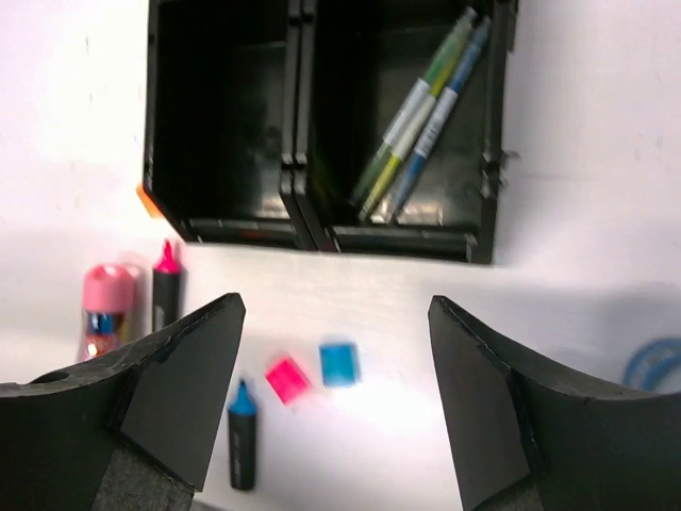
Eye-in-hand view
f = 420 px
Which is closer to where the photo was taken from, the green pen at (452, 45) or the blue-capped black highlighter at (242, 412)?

the green pen

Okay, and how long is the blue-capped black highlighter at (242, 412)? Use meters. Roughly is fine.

Somewhere around 0.09 m.

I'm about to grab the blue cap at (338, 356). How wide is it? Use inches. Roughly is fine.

It's about 1 in across.

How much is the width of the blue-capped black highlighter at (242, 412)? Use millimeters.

23 mm, roughly.

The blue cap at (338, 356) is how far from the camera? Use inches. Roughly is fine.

I'd say 13 in.

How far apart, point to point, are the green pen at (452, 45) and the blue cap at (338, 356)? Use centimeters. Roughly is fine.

They're about 24 cm apart.

